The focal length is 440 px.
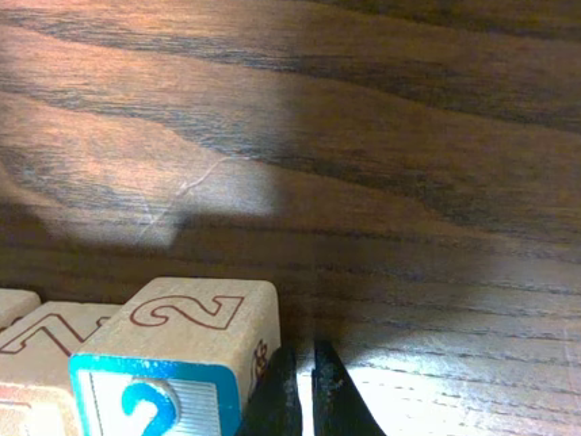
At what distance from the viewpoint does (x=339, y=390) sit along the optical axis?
0.233ft

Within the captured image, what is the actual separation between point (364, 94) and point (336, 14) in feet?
0.047

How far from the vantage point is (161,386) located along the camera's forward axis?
7.0 cm

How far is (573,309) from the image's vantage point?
0.273 ft

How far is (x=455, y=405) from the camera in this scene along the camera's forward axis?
0.310 ft

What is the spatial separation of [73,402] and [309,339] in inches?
1.86

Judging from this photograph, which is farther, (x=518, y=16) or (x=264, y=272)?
(x=264, y=272)

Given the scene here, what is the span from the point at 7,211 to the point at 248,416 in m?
0.077

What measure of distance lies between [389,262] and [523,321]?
2.9cm

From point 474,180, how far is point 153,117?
63mm

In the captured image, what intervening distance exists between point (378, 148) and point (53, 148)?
69mm

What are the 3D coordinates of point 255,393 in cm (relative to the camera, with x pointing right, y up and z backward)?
(-0.6, -2.9, -7.2)

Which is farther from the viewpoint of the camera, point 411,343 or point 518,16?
point 411,343

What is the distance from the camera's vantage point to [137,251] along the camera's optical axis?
9.9 cm

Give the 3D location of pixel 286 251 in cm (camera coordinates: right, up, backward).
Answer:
(-0.1, -0.7, -9.1)

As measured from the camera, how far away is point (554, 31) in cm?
7.0

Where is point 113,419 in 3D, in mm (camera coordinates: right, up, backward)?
(-30, -34, -74)

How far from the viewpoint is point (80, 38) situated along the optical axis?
0.086m

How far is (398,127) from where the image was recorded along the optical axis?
0.080 m

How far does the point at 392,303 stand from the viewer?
0.090 meters
